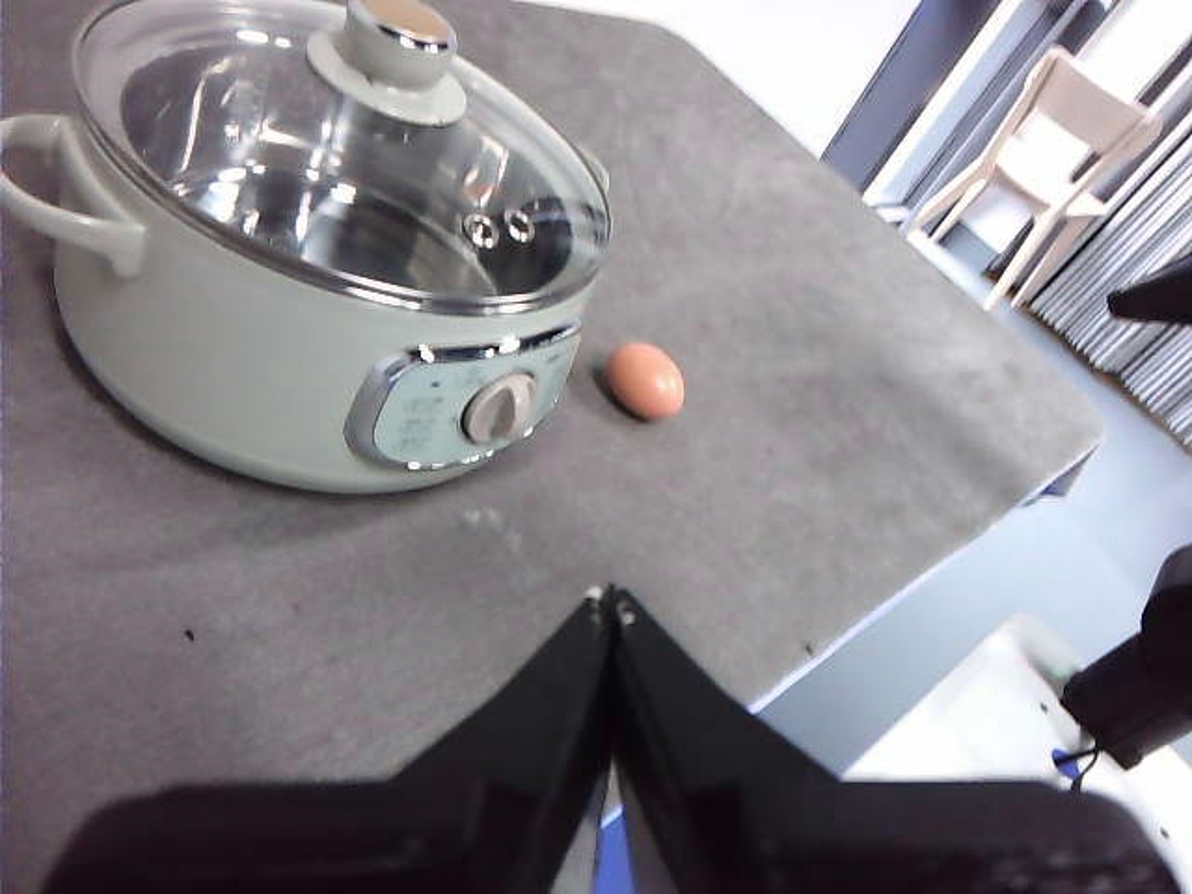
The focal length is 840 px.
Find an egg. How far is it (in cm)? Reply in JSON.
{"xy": [643, 382], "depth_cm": 54.8}
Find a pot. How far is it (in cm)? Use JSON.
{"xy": [222, 375], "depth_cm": 34.2}
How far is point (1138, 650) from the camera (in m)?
0.553
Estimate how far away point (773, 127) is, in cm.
109.7
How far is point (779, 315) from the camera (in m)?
0.749
